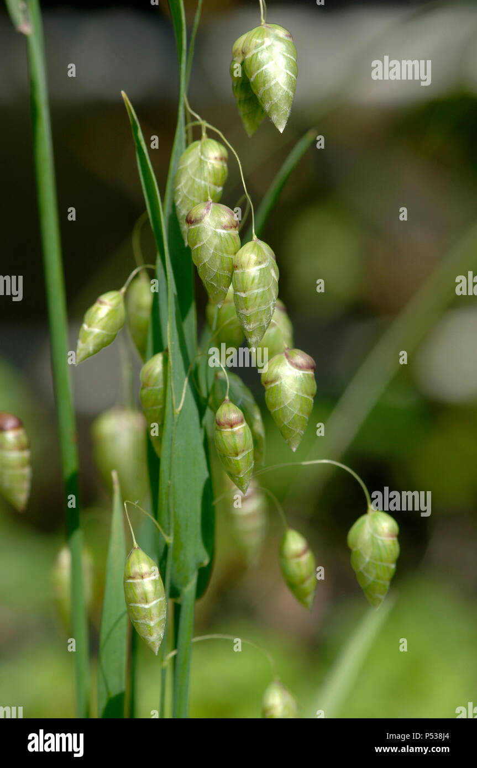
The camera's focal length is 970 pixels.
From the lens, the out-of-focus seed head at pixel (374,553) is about 0.148 m away.
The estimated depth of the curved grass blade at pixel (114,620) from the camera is 0.154 m.
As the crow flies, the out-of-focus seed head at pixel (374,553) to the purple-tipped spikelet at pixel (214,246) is 0.054 m.
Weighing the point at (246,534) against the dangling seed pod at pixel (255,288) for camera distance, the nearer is the dangling seed pod at pixel (255,288).
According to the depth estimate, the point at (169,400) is 0.136 m from the camera.
